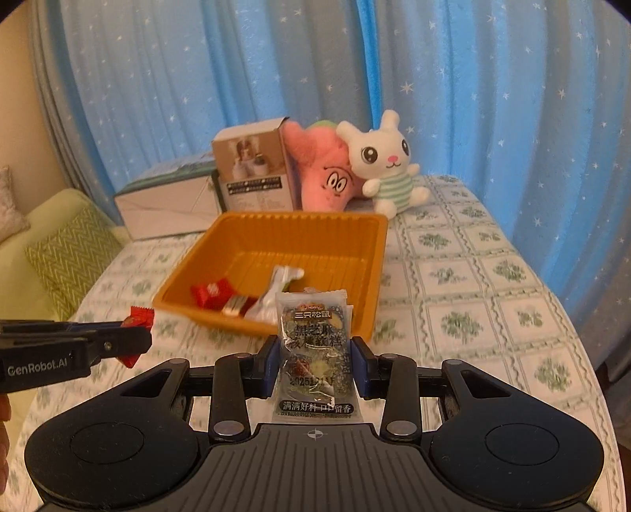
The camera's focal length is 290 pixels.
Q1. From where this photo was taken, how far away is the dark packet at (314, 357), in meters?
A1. Close to 0.132 meters.

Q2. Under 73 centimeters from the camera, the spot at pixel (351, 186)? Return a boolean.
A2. true

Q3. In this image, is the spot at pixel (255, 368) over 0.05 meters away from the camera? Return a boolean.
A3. true

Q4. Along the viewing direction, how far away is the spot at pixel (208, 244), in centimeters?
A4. Estimated at 43.4 centimeters.

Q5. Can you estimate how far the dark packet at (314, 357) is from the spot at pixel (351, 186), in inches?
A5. It's about 18.1 inches.

